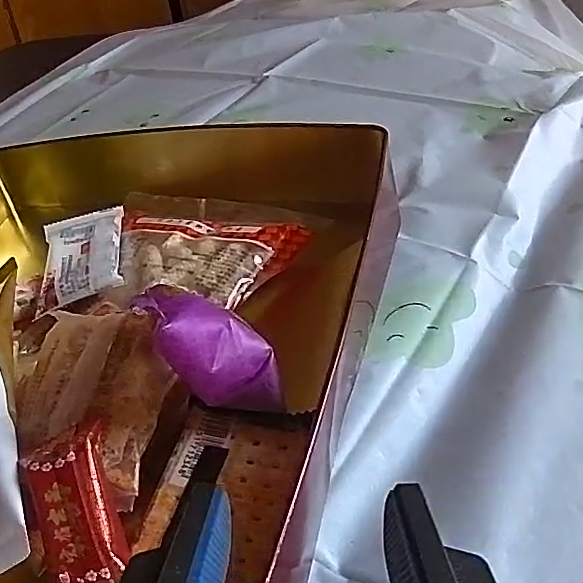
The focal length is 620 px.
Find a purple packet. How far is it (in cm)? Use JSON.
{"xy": [221, 357], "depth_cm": 20.0}
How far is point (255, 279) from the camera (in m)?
0.281
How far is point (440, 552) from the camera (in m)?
0.094
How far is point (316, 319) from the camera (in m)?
0.281
